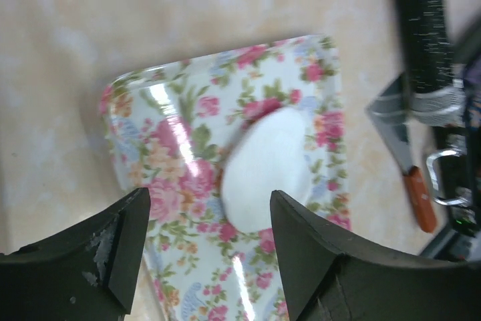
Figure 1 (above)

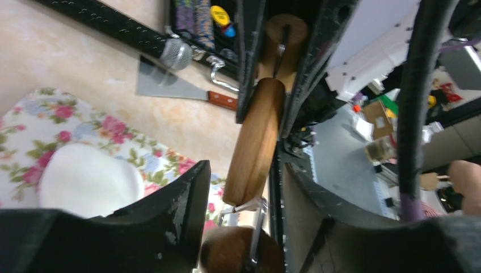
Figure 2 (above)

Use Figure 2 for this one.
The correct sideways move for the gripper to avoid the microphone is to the right.
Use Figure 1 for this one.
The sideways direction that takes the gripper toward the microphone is right.
